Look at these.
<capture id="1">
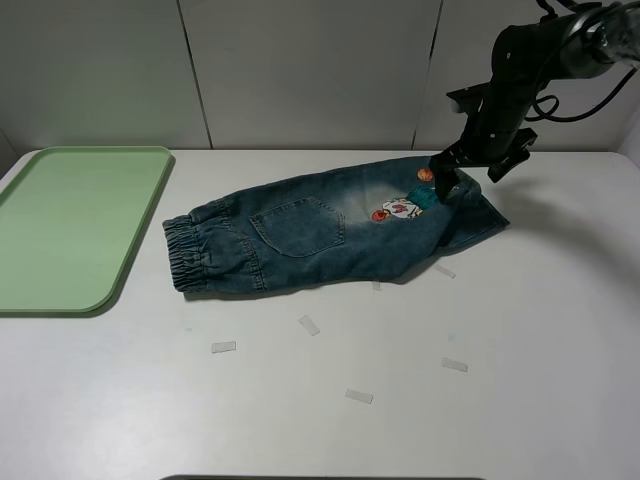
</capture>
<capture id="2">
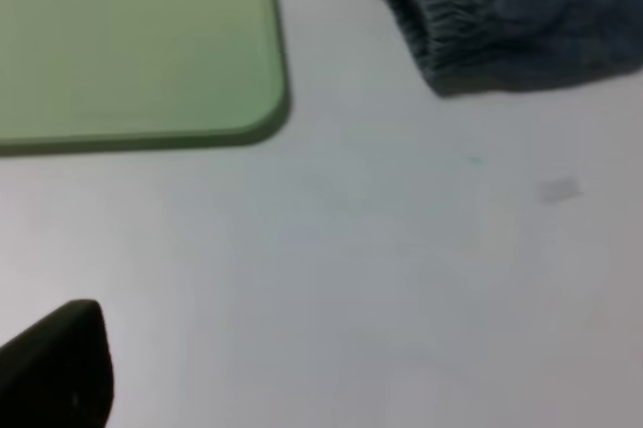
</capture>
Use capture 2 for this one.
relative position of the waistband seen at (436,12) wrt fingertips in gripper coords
0.046 meters to the right, 0.014 meters up and 0.291 meters forward
